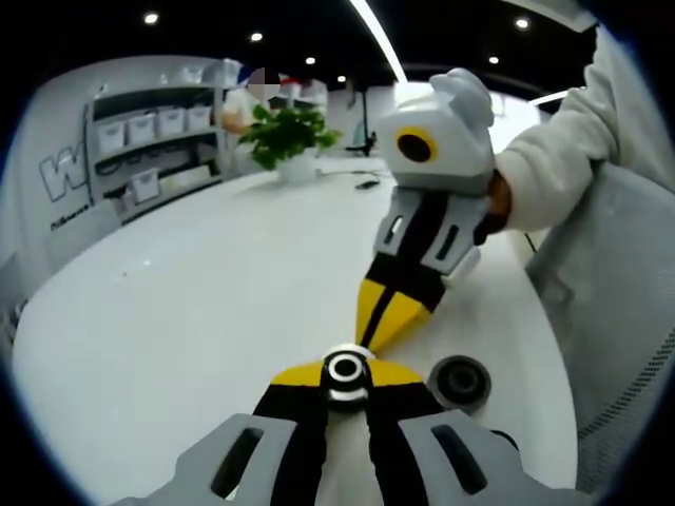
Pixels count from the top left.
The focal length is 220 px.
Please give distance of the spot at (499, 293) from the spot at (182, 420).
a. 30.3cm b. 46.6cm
a
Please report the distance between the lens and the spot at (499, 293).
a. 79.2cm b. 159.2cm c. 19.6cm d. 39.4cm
c
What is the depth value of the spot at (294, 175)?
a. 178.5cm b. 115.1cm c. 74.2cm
c
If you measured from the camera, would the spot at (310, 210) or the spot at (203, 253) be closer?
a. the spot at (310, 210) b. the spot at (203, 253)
b
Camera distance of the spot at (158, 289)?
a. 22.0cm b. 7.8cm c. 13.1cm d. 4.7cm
a
